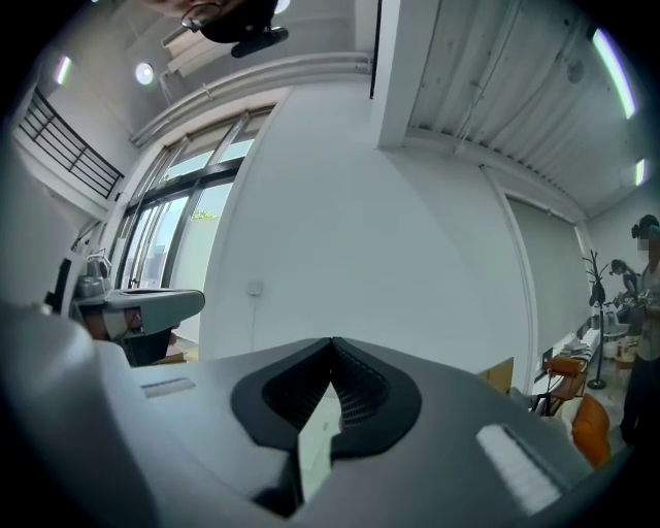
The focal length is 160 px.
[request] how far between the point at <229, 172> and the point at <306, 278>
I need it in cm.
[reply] 167.5 centimetres
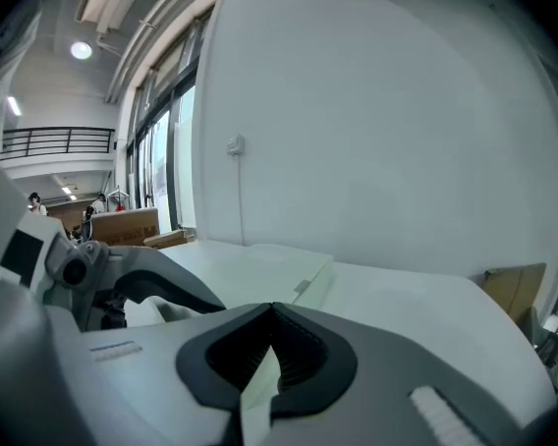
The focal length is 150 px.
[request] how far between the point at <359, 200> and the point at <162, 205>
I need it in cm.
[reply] 223.3 centimetres
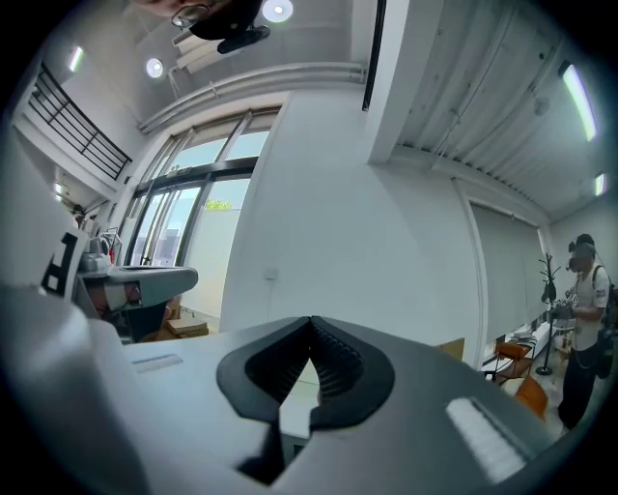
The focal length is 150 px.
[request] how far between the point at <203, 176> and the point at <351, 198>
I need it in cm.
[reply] 215.2 centimetres
